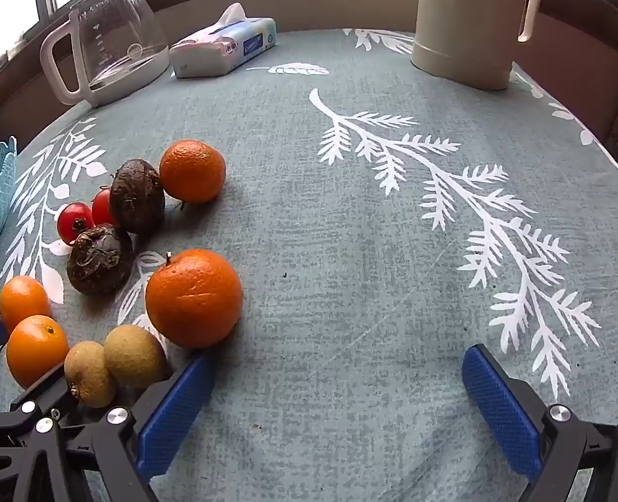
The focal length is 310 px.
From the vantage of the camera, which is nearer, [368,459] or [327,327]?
[368,459]

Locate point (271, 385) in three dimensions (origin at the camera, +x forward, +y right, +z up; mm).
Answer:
(106, -15, -50)

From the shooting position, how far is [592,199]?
146 mm

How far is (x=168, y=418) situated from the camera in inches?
2.95

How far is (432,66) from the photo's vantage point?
0.899ft

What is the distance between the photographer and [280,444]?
9.1cm

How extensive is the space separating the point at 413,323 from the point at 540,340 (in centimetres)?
6.0

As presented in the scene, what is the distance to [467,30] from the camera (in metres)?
0.223

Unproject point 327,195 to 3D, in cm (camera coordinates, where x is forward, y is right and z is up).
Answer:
(16.2, 1.0, 3.0)

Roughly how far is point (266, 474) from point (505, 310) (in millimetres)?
116

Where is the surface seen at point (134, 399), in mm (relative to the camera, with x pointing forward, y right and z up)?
(103, -76, -61)

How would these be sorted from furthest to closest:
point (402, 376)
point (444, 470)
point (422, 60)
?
point (422, 60) > point (402, 376) > point (444, 470)

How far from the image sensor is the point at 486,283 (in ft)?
0.396

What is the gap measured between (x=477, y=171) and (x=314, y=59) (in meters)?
0.249

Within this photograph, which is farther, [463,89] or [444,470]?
[463,89]

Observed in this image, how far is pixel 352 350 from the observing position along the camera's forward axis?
110 mm

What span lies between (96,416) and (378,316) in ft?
0.441

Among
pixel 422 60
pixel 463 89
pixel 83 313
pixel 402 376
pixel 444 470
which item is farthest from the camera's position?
pixel 422 60

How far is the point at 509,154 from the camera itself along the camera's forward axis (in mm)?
179

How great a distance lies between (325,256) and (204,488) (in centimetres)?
11.0

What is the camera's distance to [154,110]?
26.8 centimetres

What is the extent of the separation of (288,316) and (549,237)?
14.7cm
